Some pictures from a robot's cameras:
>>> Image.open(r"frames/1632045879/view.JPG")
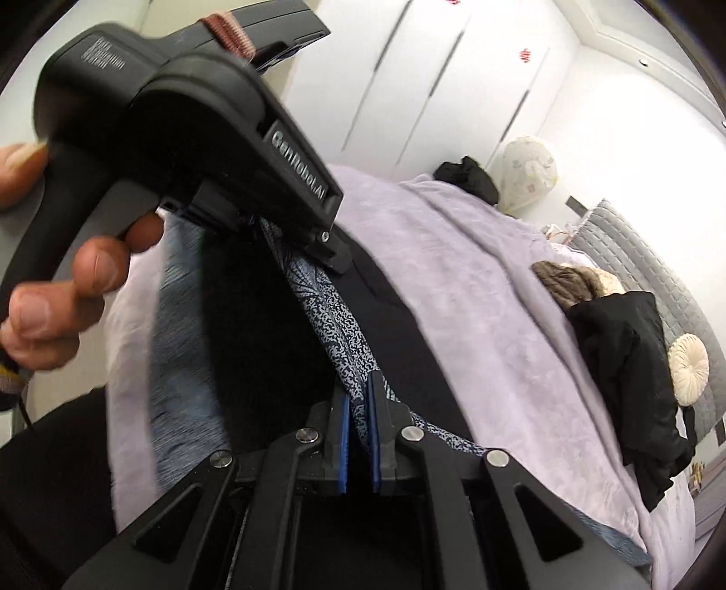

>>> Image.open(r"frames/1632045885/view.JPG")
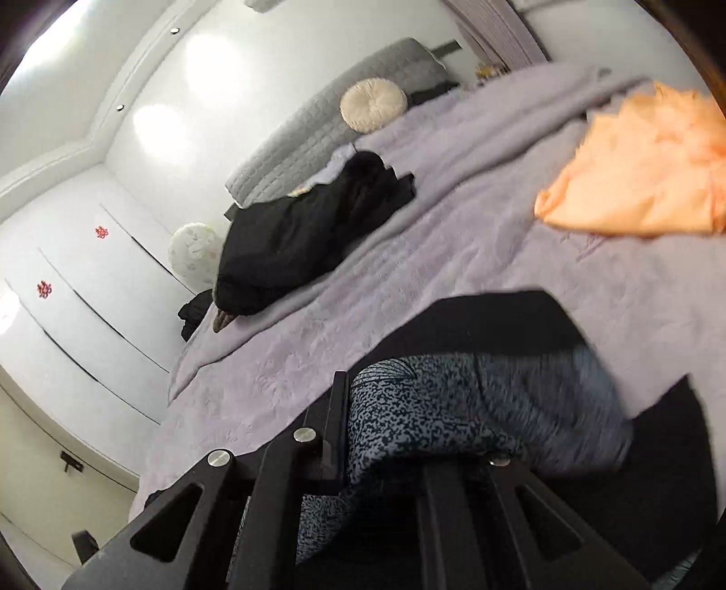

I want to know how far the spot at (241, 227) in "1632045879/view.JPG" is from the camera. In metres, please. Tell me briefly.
0.16 meters or so.

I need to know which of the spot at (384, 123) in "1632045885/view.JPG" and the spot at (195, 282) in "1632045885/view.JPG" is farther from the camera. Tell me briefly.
Farther: the spot at (195, 282) in "1632045885/view.JPG"

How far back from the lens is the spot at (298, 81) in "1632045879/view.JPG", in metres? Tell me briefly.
0.98 meters or so.

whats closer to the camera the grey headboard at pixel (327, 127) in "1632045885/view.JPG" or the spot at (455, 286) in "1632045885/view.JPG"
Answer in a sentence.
The nearer one is the spot at (455, 286) in "1632045885/view.JPG".

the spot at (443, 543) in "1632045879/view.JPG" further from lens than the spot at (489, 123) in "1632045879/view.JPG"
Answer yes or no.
no

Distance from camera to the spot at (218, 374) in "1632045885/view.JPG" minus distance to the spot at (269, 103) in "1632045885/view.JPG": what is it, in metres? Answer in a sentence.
Depth difference is -1.00 meters.

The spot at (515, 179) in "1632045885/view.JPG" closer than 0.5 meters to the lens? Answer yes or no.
yes

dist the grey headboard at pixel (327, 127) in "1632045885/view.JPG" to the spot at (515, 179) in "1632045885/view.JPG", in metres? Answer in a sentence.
It's about 1.62 meters.

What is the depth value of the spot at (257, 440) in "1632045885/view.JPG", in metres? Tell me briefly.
0.26 meters, roughly.

